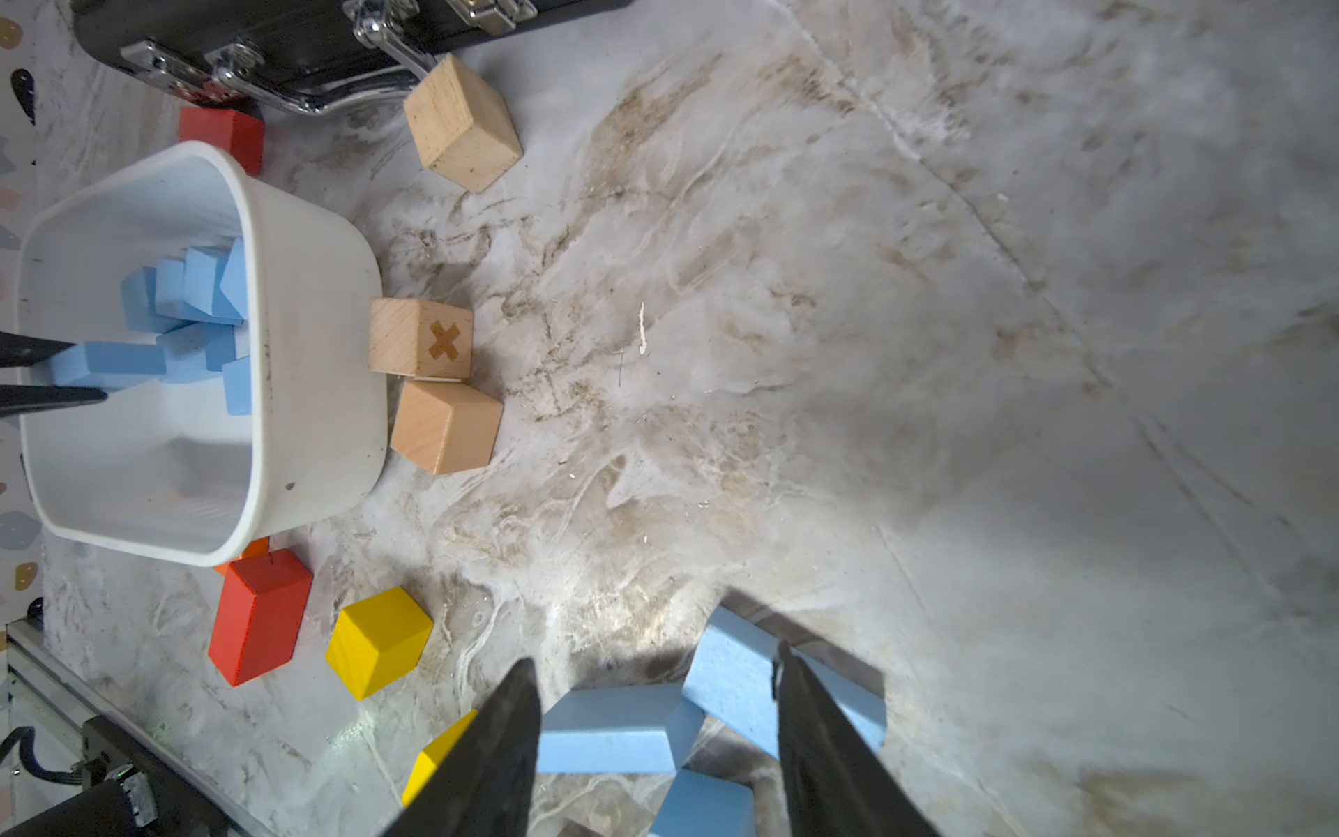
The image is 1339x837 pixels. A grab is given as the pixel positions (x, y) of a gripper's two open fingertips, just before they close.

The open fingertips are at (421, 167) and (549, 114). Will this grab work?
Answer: Yes

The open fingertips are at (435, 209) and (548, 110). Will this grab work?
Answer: Yes

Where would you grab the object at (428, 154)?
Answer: [[427, 182], [542, 93]]

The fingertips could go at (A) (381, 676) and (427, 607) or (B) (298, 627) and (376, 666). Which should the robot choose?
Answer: A

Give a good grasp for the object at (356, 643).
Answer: [[391, 571], [395, 690]]

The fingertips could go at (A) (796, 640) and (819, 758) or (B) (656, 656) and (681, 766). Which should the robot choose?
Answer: B

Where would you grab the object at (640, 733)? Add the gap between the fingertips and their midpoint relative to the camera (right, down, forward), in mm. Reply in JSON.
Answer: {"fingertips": [[600, 783], [628, 641]], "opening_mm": 59, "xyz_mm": [-18, 111, 186]}

